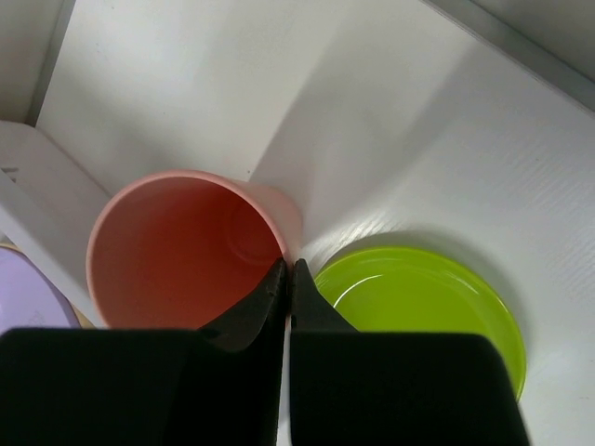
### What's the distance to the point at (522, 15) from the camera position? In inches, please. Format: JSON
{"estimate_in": 7.7}

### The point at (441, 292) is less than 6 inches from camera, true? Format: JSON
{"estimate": false}

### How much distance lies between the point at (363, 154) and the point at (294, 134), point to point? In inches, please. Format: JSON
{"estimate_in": 2.0}

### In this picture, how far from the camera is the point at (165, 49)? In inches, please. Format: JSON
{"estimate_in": 11.0}

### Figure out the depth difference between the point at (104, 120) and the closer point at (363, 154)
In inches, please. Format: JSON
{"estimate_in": 2.8}

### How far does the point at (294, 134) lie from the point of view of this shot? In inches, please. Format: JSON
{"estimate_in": 10.1}

